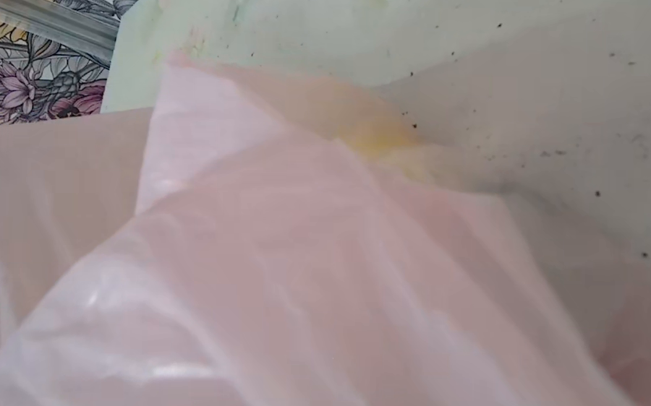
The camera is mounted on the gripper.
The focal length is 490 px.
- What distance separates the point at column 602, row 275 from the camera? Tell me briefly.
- Approximately 17.6 centimetres.
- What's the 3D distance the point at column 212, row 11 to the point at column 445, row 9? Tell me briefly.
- Roughly 30.7 centimetres in a straight line.
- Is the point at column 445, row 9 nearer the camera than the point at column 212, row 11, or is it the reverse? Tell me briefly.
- The point at column 445, row 9, I think.
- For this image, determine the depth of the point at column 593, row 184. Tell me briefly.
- 18.2 centimetres, roughly.
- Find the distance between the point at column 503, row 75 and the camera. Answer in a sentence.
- It's 21.7 centimetres away.
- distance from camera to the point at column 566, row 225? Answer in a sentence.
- The camera is 18.8 centimetres from the point at column 566, row 225.
